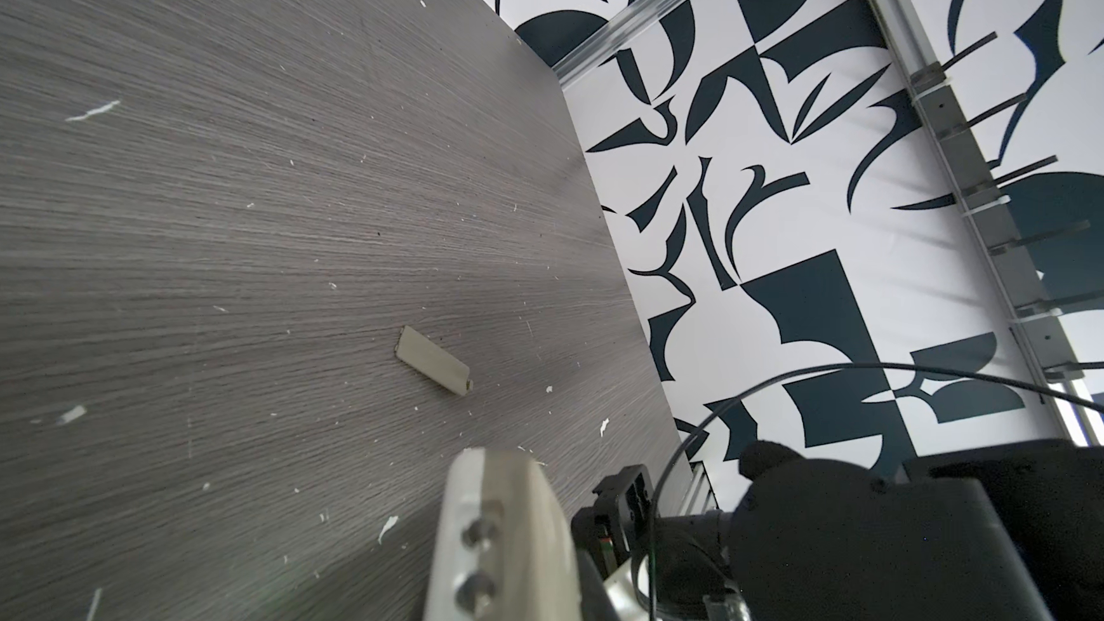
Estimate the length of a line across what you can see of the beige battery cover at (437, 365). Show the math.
Real size ≈ 6.2 cm
Edge pixels: (399, 338), (470, 388)
Size in the image = √((470 - 399)² + (388 - 338)²) = 87 px
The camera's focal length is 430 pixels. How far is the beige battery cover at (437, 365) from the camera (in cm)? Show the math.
Distance = focal length × real size / size in the image = 430 × 6.2 / 87 = 30.6 cm
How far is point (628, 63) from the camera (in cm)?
77.3
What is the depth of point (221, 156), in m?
0.211
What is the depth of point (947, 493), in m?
0.118
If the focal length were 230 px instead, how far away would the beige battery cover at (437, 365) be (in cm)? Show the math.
Distance = focal length × real size / size in the image = 230 × 6.2 / 87 = 16.4 cm
